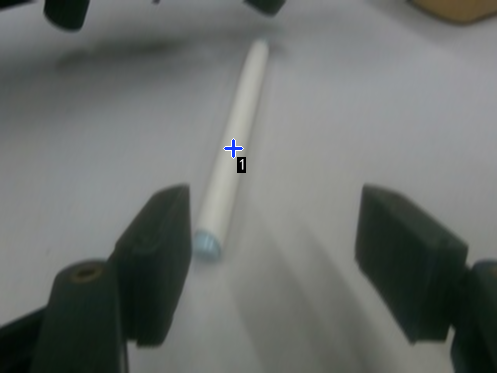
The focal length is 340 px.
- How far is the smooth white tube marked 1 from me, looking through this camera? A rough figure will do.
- 15 cm.
